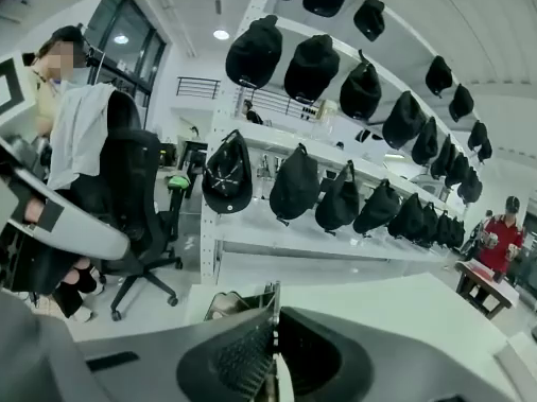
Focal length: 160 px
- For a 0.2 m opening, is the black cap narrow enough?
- Yep
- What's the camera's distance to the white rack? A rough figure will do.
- 0.55 m
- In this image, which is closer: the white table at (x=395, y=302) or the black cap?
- The white table
